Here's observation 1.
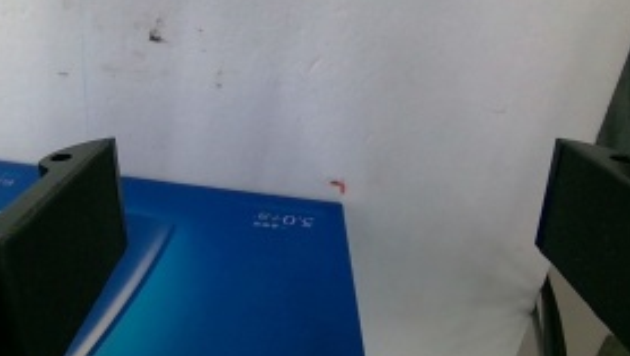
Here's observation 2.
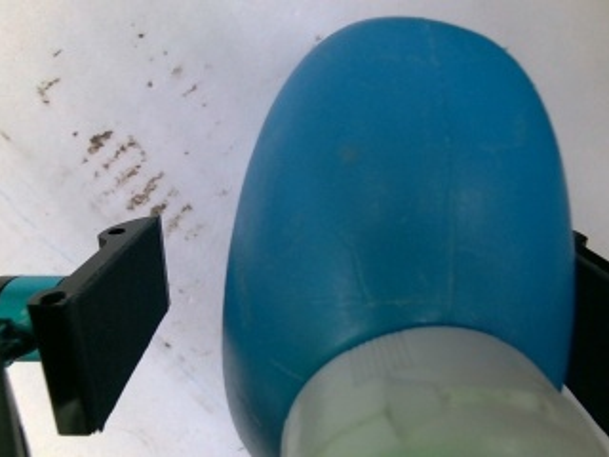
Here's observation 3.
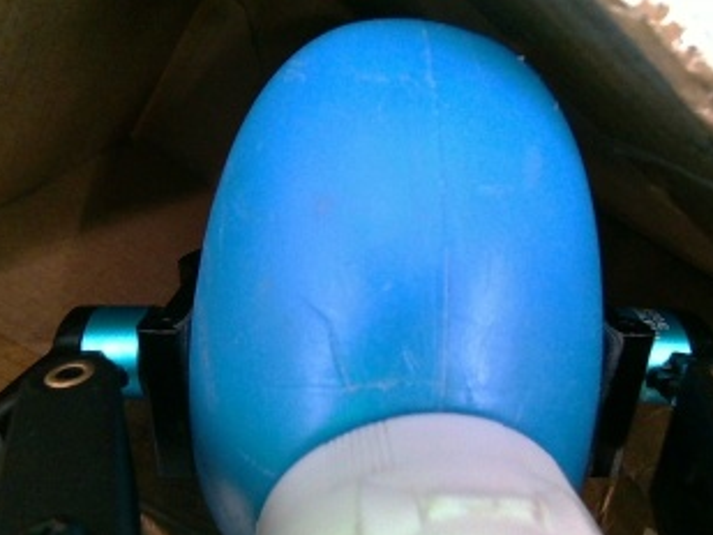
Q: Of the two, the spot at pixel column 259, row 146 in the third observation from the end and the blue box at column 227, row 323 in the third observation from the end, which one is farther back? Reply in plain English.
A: Between the spot at pixel column 259, row 146 in the third observation from the end and the blue box at column 227, row 323 in the third observation from the end, the greater distance from the camera belongs to the spot at pixel column 259, row 146 in the third observation from the end.
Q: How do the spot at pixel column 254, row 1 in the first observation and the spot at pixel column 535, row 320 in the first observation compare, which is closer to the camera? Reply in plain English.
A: Measured from the camera, the closer of the spot at pixel column 254, row 1 in the first observation and the spot at pixel column 535, row 320 in the first observation is the spot at pixel column 254, row 1 in the first observation.
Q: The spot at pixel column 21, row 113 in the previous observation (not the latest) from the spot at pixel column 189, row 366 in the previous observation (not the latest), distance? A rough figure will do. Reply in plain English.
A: The real-world distance between the spot at pixel column 21, row 113 in the previous observation (not the latest) and the spot at pixel column 189, row 366 in the previous observation (not the latest) is approximately 168 mm.
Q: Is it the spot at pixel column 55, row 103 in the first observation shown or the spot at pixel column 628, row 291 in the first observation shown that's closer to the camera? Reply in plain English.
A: The nearer to the camera, of the spot at pixel column 55, row 103 in the first observation shown and the spot at pixel column 628, row 291 in the first observation shown, is the spot at pixel column 628, row 291 in the first observation shown.
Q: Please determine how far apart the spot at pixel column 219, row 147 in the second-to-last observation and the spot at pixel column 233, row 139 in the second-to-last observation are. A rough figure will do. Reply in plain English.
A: A straight line from the spot at pixel column 219, row 147 in the second-to-last observation to the spot at pixel column 233, row 139 in the second-to-last observation would be 8 mm long.
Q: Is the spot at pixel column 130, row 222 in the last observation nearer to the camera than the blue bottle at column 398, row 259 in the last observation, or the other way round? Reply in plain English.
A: When the blue bottle at column 398, row 259 in the last observation and the spot at pixel column 130, row 222 in the last observation are compared by distance to the camera, the closer is the blue bottle at column 398, row 259 in the last observation.
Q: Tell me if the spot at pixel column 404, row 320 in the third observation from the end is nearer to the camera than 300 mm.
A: no
